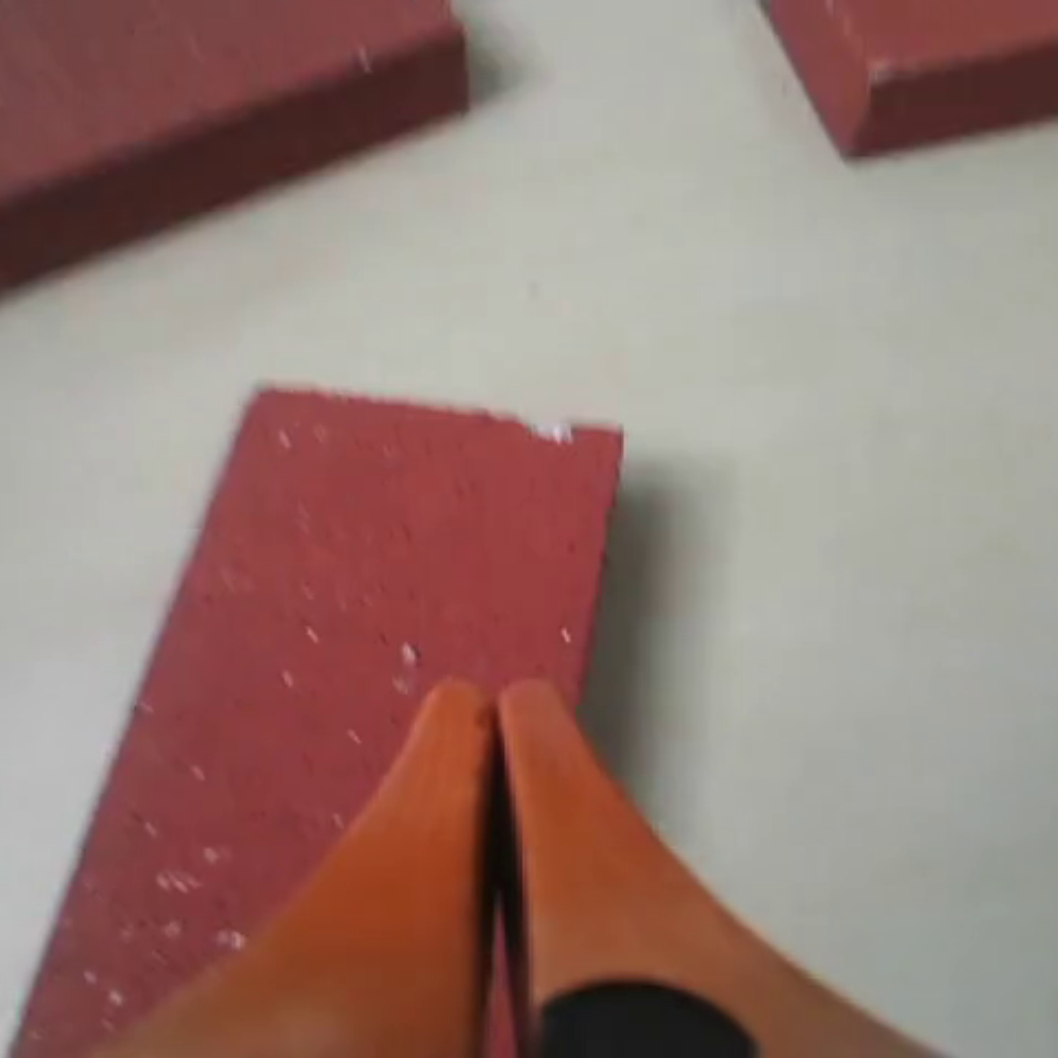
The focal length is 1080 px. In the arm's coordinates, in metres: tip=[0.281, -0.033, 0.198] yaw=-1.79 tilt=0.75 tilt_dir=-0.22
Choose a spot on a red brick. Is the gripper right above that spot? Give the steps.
Red brick: pixel (18, 137)
Spot straight below the gripper: (489, 872)
Gap right in the image ≈ -0.169 m
Gap up in the image ≈ 0.248 m
Image right, in the arm's axes = (cos(yaw), sin(yaw)) = (cos(-1.79), sin(-1.79)) = (-0.217, -0.976)
Image up, in the arm's axes = (-sin(yaw), cos(yaw)) = (0.976, -0.217)
Move = gap right × image right + gap up × image up = -0.169 × (-0.217, -0.976) + 0.248 × (0.976, -0.217) = (0.279, 0.111) m
Target = tip + move = (0.281, -0.033) + (0.279, 0.111) = (0.560, 0.078) m
Distance to move = √(0.279² + 0.111²) = 0.300 m
Lined up (within 0.02 m)? 0.300 ≥ 0.02, so no
